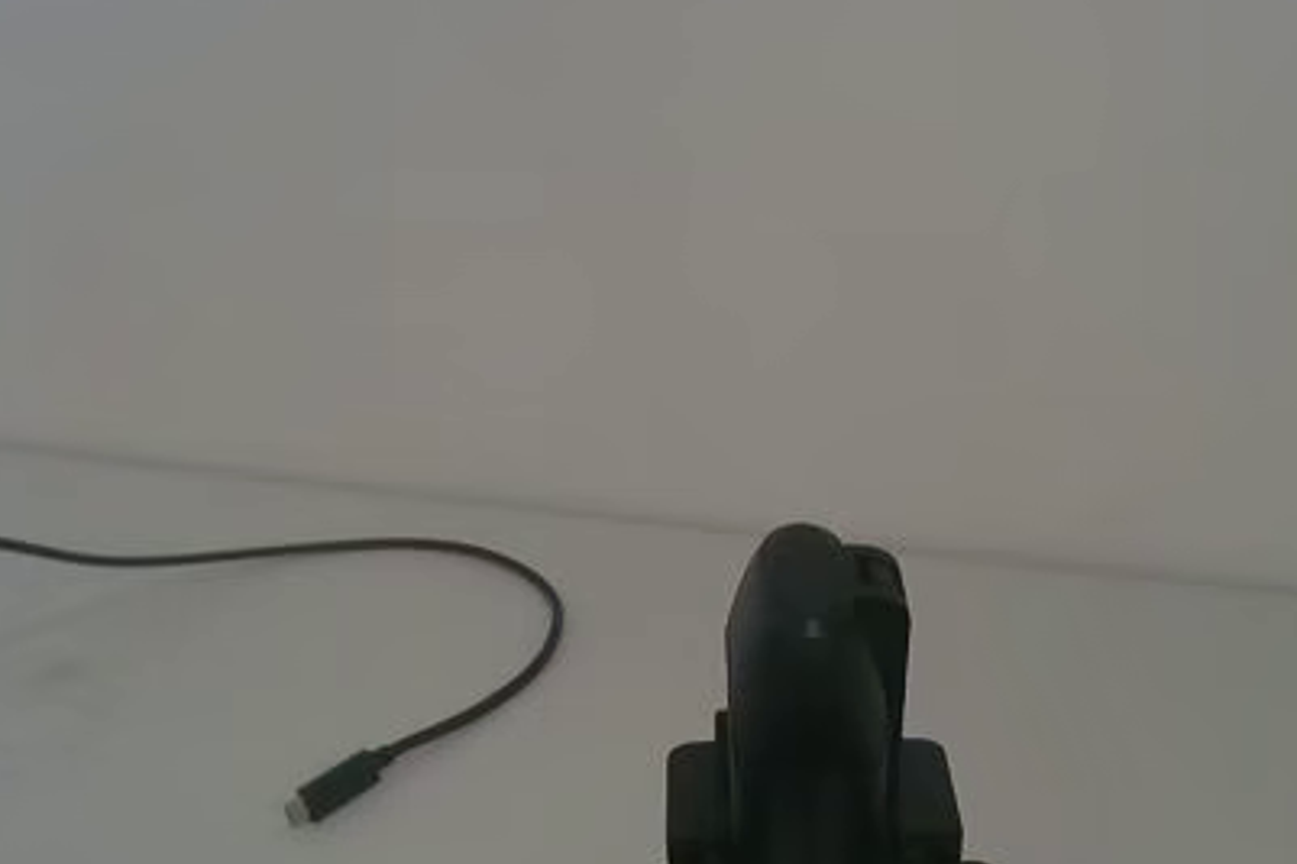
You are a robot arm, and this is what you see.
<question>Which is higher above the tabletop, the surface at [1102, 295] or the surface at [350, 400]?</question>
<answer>The surface at [1102, 295]</answer>
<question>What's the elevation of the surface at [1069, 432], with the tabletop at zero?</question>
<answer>5.6 centimeters</answer>
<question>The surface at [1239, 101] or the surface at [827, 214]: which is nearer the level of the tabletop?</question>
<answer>The surface at [827, 214]</answer>
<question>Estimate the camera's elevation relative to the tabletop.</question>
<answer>30.9 centimeters</answer>
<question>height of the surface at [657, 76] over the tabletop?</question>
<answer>20.0 centimeters</answer>
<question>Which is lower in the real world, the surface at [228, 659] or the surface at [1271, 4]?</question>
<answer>The surface at [228, 659]</answer>
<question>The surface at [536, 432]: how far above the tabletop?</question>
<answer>2.5 centimeters</answer>
